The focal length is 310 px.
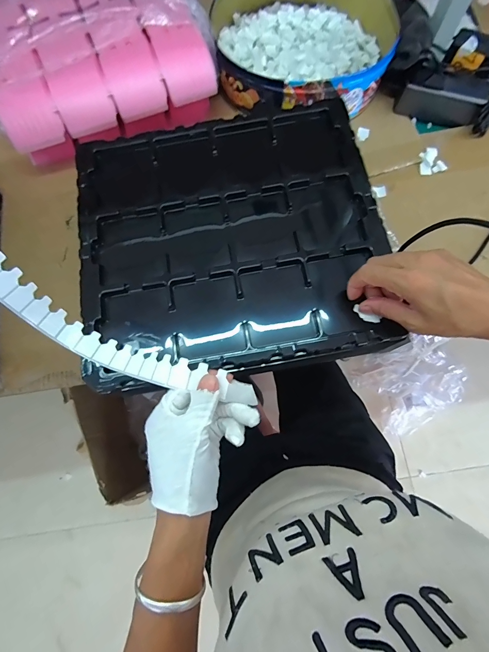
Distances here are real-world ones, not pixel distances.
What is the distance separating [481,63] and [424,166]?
0.17 m

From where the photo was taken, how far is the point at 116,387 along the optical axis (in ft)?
1.11

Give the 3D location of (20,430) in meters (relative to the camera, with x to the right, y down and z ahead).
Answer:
(-0.785, 0.366, 1.083)

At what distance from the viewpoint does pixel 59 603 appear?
3.300 feet

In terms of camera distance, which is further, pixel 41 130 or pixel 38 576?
pixel 38 576

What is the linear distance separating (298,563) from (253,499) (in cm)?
25.0

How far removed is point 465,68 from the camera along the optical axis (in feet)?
1.63

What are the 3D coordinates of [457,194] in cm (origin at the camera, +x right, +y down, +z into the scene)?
(33.1, -20.4, 48.1)

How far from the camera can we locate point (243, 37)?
549 millimetres

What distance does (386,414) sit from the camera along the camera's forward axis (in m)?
1.08

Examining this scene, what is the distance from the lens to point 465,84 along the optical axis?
49.5cm

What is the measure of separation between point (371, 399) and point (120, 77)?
1.09 m

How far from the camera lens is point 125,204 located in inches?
15.86

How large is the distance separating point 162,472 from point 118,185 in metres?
0.36

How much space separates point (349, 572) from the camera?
226 mm

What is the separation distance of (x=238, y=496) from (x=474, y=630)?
35.9cm

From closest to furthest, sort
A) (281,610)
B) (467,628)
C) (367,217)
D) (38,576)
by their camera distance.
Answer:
(467,628), (281,610), (367,217), (38,576)

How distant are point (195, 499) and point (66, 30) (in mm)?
657

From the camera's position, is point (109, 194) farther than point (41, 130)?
No

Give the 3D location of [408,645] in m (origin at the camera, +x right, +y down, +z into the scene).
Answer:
(0.094, 0.183, 0.178)

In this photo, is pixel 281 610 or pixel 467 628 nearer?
pixel 467 628

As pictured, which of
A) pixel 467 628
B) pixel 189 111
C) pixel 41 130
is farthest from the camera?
pixel 189 111

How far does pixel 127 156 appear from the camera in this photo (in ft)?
1.37
